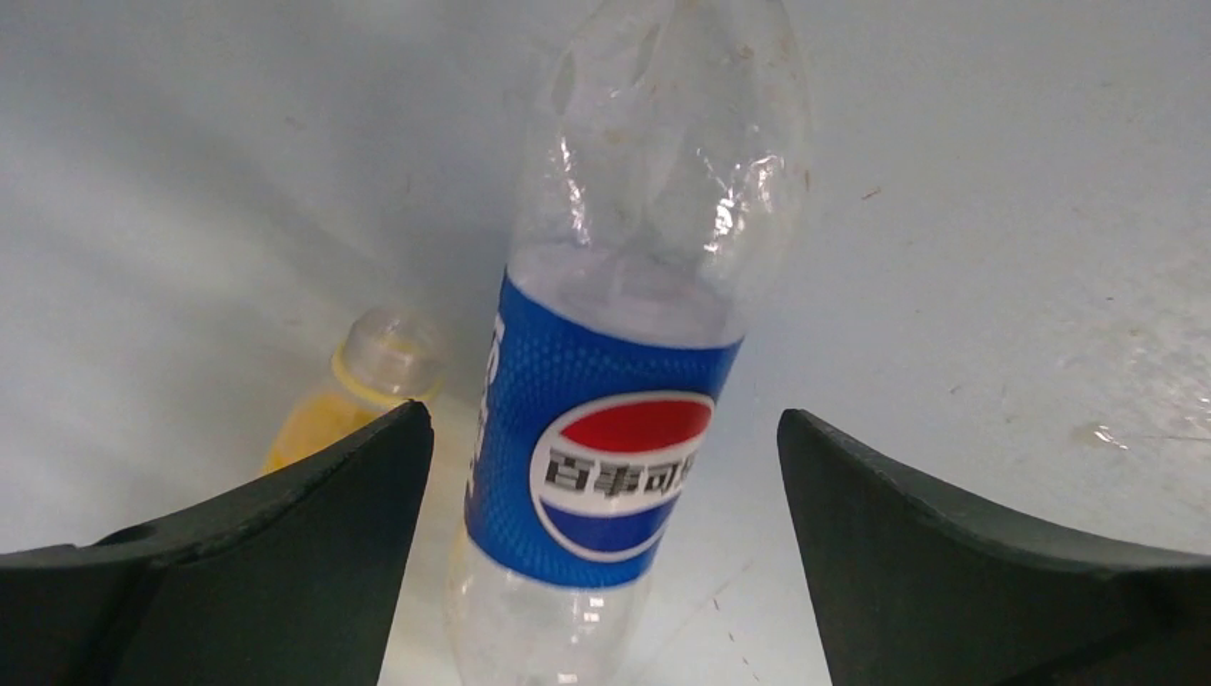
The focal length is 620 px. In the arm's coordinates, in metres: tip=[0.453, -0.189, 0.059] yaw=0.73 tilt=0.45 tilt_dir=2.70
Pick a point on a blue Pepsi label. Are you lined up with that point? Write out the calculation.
Blue Pepsi label: pixel (599, 400)
Going straight down, the gripper lands at: (599, 417)
Offset right in the image ≈ 0.002 m
Offset up in the image ≈ 0.009 m
Image right, in the arm's axes = (cos(yaw), sin(yaw)) = (cos(0.73), sin(0.73)) = (0.745, 0.667)
Image up, in the arm's axes = (-sin(yaw), cos(yaw)) = (-0.667, 0.745)
Move = offset right × image right + offset up × image up = 0.002 × (0.745, 0.667) + 0.009 × (-0.667, 0.745) = (-0.005, 0.008) m
Target = tip + move = (0.453, -0.189) + (-0.005, 0.008) = (0.448, -0.181) m
Distance to move = √((-0.005)² + 0.008²) = 0.009 m
Lined up (within 0.02 m)? 0.009 < 0.02, so yes
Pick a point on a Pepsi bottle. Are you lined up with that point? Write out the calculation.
Pepsi bottle: pixel (666, 146)
Going straight down, the gripper lands at: (599, 417)
Offset right in the image ≈ 0.012 m
Offset up in the image ≈ 0.062 m
Image right, in the arm's axes = (cos(yaw), sin(yaw)) = (cos(0.73), sin(0.73)) = (0.745, 0.667)
Image up, in the arm's axes = (-sin(yaw), cos(yaw)) = (-0.667, 0.745)
Move = offset right × image right + offset up × image up = 0.012 × (0.745, 0.667) + 0.062 × (-0.667, 0.745) = (-0.032, 0.054) m
Target = tip + move = (0.453, -0.189) + (-0.032, 0.054) = (0.421, -0.135) m
Distance to move = √((-0.032)² + 0.054²) = 0.063 m
Lined up (within 0.02 m)? 0.063 ≥ 0.02, so no
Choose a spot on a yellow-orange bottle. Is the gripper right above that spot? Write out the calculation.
Yellow-orange bottle: pixel (384, 368)
Going straight down, the gripper lands at: (599, 417)
Offset right in the image ≈ -0.064 m
Offset up in the image ≈ 0.001 m
Image right, in the arm's axes = (cos(yaw), sin(yaw)) = (cos(0.73), sin(0.73)) = (0.745, 0.667)
Image up, in the arm's axes = (-sin(yaw), cos(yaw)) = (-0.667, 0.745)
Move = offset right × image right + offset up × image up = -0.064 × (0.745, 0.667) + 0.001 × (-0.667, 0.745) = (-0.048, -0.042) m
Target = tip + move = (0.453, -0.189) + (-0.048, -0.042) = (0.405, -0.231) m
Distance to move = √((-0.048)² + (-0.042)²) = 0.064 m
Lined up (within 0.02 m)? 0.064 ≥ 0.02, so no
